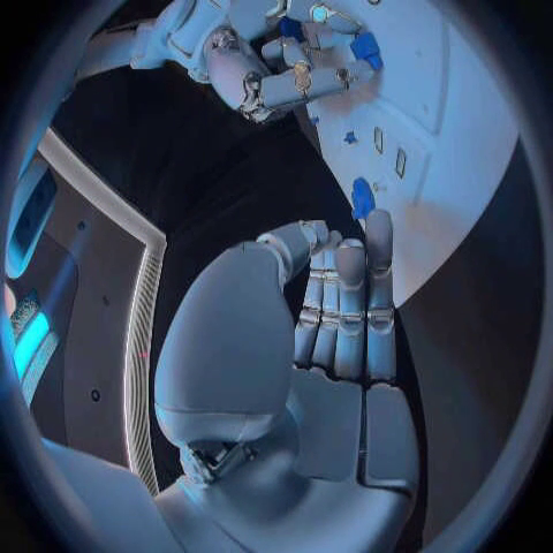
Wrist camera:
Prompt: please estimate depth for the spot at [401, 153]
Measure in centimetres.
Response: 9.7

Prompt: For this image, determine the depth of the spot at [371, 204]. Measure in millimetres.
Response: 205

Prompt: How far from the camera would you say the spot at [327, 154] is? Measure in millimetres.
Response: 329

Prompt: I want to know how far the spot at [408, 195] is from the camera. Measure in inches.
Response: 4.4

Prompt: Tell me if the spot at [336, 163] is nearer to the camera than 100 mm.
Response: No

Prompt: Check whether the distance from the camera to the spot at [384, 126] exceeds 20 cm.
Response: No

